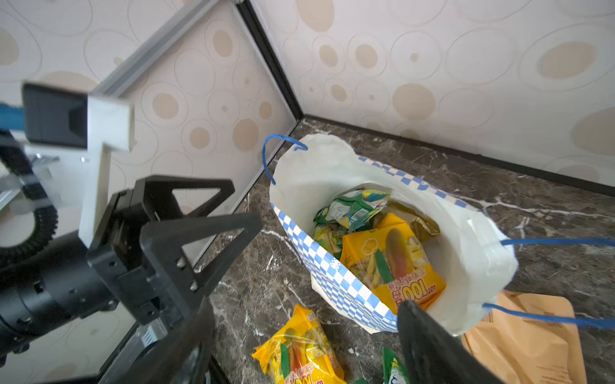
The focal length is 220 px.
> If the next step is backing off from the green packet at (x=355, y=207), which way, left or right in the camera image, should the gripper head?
Left.
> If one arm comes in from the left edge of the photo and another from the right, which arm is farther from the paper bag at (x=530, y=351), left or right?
Left.
